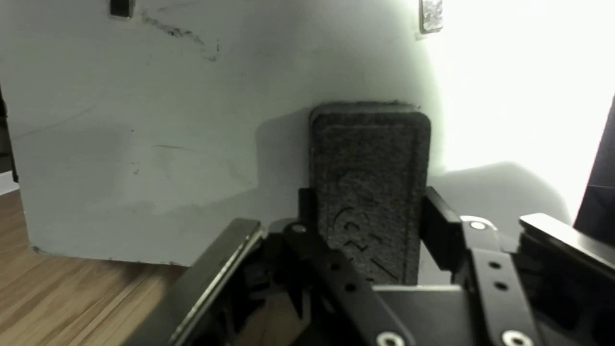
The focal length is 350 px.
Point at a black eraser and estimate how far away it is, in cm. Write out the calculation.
Position in the image: (372, 149)
Edges: (315, 193), (423, 193)
Apparent size = 423 - 315 = 108 px
Actual size ≈ 4.3 cm
Depth = focal length * actual size / apparent size = 350 * 4.3 / 108 = 13.9 cm
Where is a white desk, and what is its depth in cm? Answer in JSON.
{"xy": [216, 129], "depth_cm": 17.6}
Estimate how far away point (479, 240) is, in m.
0.116
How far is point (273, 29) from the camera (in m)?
0.162
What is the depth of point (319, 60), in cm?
16.3
